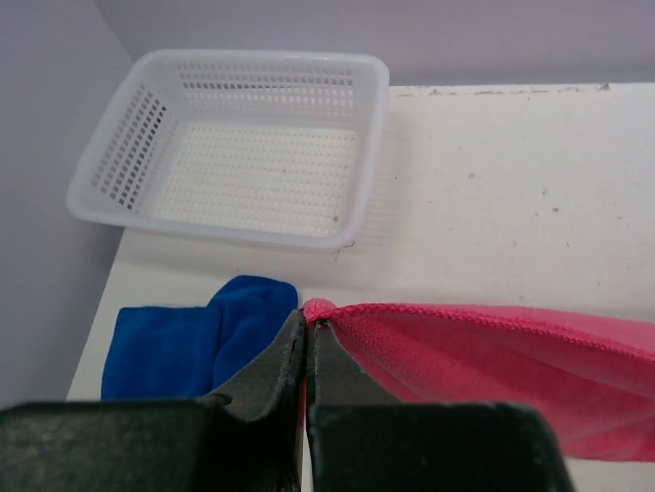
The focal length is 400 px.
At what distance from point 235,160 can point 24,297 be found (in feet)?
1.005

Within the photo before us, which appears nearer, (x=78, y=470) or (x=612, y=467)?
(x=78, y=470)

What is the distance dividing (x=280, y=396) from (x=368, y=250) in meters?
0.420

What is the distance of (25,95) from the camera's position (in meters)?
0.443

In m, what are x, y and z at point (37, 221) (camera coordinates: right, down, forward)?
(-0.349, -0.032, 0.464)

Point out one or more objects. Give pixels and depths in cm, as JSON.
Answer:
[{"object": "blue towel", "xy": [184, 343], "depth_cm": 42.4}, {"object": "white basket", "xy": [133, 133], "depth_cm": 52.9}]

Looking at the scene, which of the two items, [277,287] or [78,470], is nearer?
[78,470]

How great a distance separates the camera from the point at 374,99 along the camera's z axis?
0.462 m

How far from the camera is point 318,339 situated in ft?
0.364

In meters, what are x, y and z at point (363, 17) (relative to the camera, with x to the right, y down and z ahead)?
(0.039, -0.302, 0.518)

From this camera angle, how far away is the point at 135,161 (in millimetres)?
534

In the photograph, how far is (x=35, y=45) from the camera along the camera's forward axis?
45.3 cm

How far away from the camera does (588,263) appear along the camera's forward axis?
45.1 centimetres

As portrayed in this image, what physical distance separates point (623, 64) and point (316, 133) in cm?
43.4

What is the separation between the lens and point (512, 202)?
49.4cm

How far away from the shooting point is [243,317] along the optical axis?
447mm

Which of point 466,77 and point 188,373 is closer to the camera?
point 188,373

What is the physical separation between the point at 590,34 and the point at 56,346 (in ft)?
2.573
